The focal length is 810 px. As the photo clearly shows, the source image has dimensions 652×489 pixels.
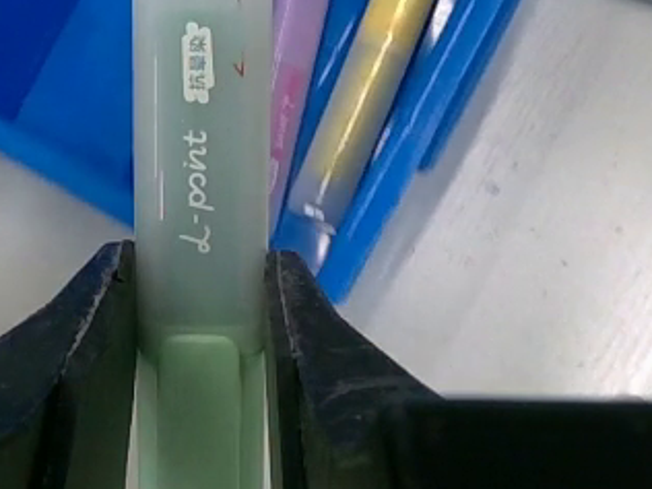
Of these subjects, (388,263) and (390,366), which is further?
(388,263)

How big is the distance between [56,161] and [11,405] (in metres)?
0.199

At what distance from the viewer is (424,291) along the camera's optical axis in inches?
12.97

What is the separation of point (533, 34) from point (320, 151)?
100 millimetres

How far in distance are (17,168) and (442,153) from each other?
18.7cm

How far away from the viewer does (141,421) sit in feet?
0.472

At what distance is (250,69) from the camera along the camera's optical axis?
0.130 meters

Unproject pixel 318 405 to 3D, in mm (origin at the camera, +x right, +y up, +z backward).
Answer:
(-1, -15, -79)

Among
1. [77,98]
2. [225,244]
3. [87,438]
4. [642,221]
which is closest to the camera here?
[87,438]

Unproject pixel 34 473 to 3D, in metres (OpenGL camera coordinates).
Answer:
(-0.025, -0.020, -0.068)

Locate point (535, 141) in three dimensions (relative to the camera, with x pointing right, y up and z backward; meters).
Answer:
(0.082, 0.041, -0.329)

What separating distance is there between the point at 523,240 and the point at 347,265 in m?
0.103

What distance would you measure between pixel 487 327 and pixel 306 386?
0.817 ft

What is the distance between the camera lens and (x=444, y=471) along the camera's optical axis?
0.119ft

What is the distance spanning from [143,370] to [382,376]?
64mm

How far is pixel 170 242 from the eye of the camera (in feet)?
0.446

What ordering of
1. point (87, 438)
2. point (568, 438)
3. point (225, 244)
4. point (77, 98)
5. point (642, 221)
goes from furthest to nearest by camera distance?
point (77, 98) → point (642, 221) → point (225, 244) → point (87, 438) → point (568, 438)

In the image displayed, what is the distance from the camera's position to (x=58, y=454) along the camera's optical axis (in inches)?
3.03

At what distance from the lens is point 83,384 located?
88 millimetres

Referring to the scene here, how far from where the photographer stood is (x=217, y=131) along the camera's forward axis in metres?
0.132

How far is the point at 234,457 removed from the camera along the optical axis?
0.146 meters

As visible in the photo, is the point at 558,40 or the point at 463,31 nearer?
the point at 463,31

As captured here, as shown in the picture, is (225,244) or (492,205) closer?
(225,244)
